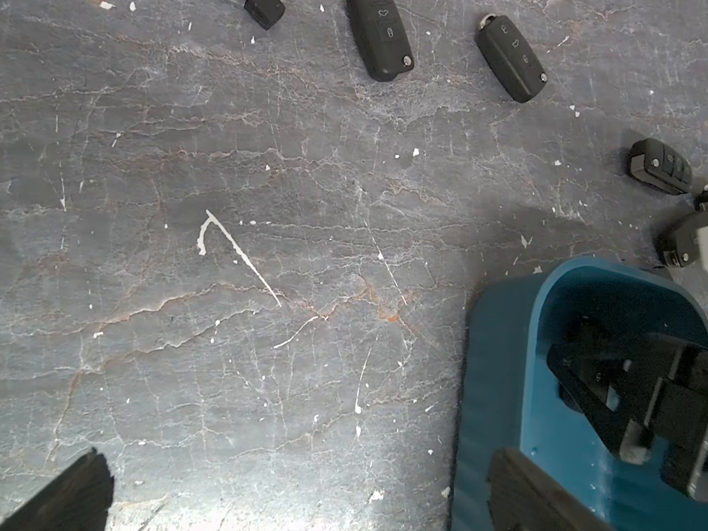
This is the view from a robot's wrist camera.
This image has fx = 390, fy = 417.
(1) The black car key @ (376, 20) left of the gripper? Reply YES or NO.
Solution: NO
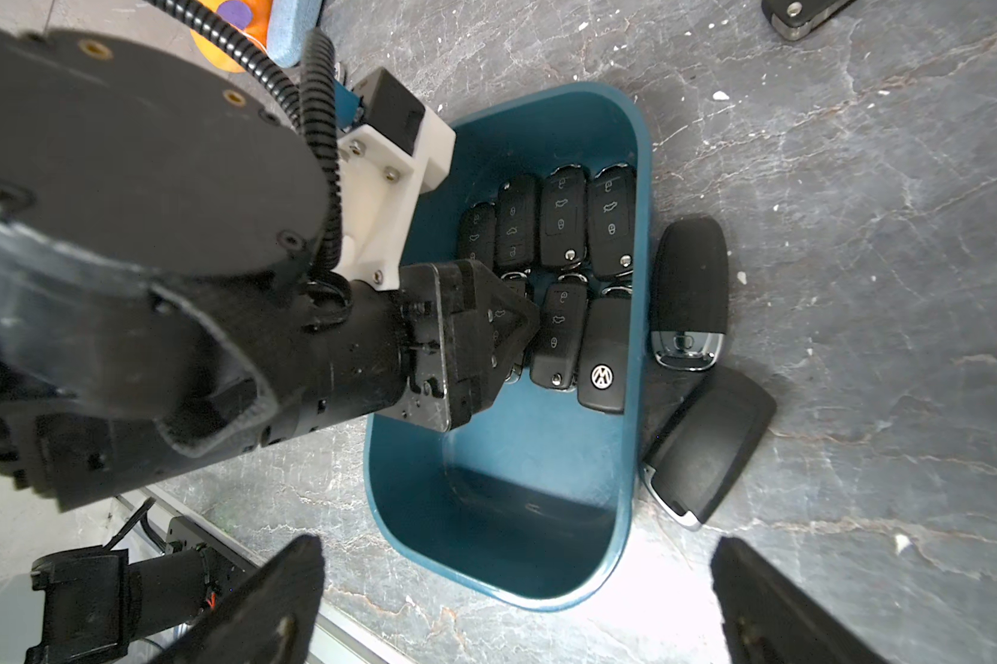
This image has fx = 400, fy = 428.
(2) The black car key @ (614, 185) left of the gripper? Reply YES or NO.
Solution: NO
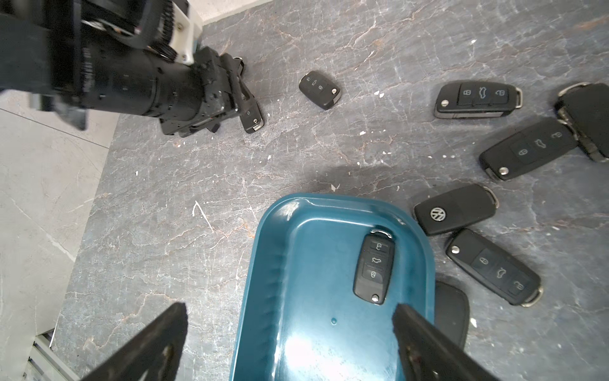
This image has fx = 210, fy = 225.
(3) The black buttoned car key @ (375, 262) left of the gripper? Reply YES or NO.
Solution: NO
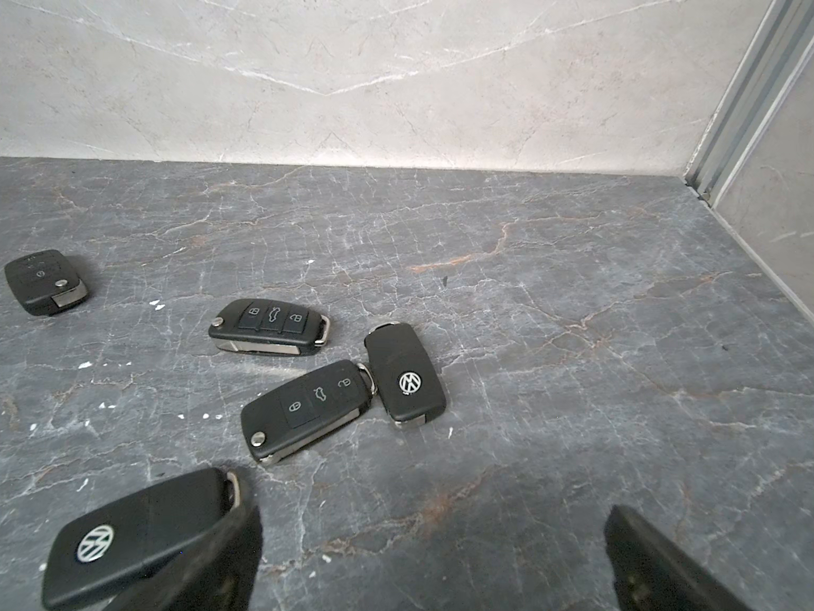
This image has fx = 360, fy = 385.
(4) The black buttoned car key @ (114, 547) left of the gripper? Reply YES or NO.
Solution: YES
